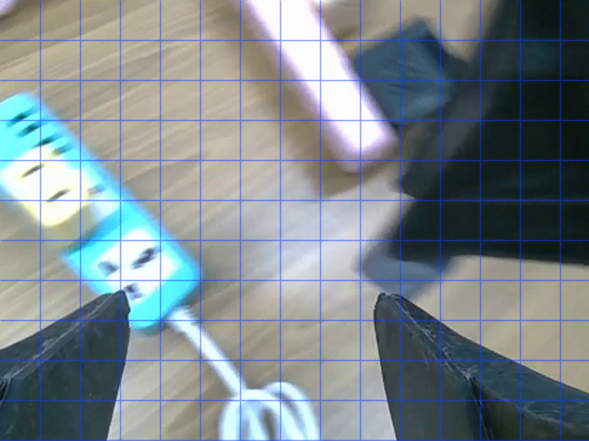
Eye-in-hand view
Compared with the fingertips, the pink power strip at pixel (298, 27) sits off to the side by 2 cm right.
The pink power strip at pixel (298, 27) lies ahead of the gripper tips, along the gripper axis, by 25 cm.
